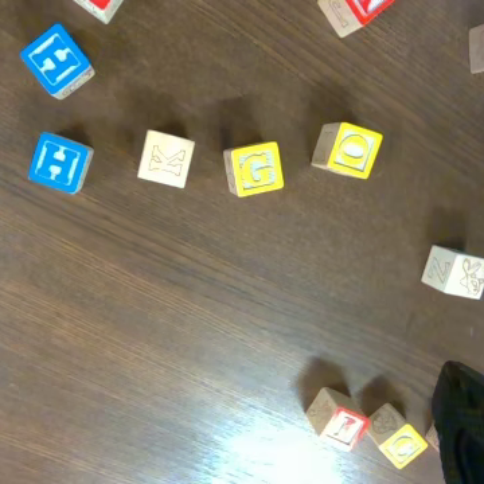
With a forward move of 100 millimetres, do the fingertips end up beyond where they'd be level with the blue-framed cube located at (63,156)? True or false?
false
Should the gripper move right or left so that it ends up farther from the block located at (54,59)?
right
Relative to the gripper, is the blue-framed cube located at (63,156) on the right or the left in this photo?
left
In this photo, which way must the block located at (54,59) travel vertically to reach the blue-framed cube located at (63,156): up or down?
down
